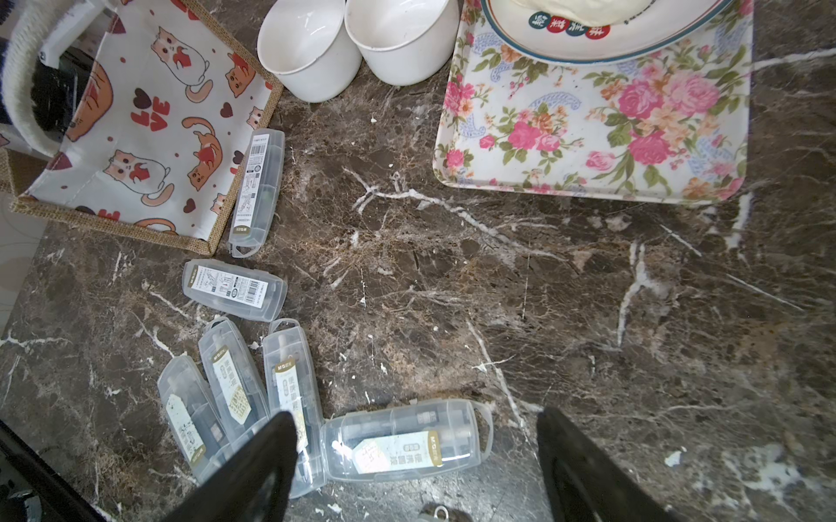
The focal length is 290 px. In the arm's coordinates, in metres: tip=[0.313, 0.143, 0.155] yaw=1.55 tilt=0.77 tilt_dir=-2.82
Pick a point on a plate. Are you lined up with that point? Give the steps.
Plate: pixel (553, 38)
Spot straight below the gripper: (476, 376)
Error right in the image ≈ 0.079 m
Error up in the image ≈ 0.261 m
Image right, in the arm's axes = (cos(yaw), sin(yaw)) = (cos(1.55), sin(1.55)) = (0.021, 1.000)
Image up, in the arm's axes = (-sin(yaw), cos(yaw)) = (-1.000, 0.021)
Move = error right × image right + error up × image up = 0.079 × (0.021, 1.000) + 0.261 × (-1.000, 0.021) = (-0.259, 0.084) m
New position = tip + move = (0.313, 0.143) + (-0.259, 0.084) = (0.054, 0.227) m
Distance to move = √((-0.259)² + 0.084²) = 0.272 m
Lined up (within 0.02 m)? 0.272 ≥ 0.02, so no
